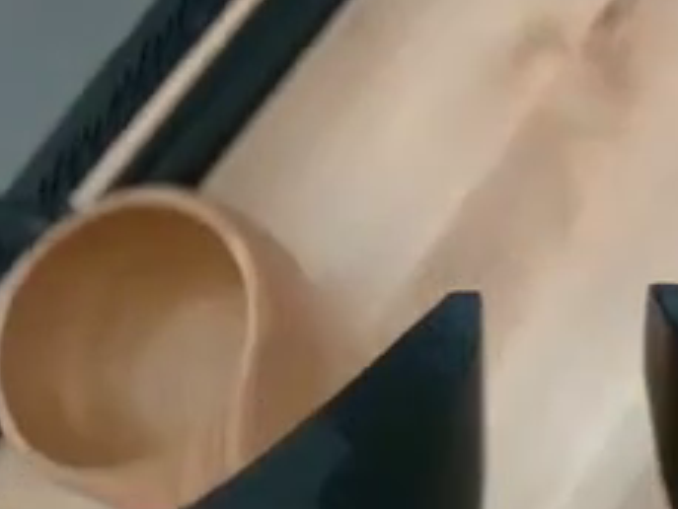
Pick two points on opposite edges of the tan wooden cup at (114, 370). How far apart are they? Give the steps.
Actual size ≈ 9.4 cm
Edge pixels: (12, 443), (283, 252)
Size in pixels = √((283 - 12)² + (443 - 252)²) = 332 px
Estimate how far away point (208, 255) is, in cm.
32.3
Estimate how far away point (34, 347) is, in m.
0.299
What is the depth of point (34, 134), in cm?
153.2
